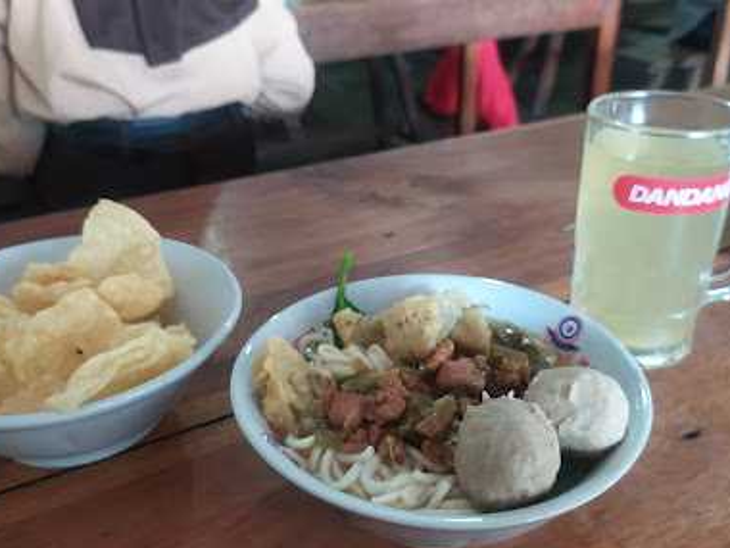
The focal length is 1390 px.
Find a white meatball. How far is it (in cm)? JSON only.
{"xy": [506, 454], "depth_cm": 53.8}
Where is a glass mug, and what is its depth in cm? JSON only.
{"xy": [665, 216], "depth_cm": 65.9}
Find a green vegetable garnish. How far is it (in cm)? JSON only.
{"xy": [344, 285], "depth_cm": 66.3}
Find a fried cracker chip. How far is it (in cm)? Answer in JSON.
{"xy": [125, 366], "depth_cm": 58.3}
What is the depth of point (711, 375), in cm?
68.4
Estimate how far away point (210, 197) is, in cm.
87.7
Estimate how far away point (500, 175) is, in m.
0.92
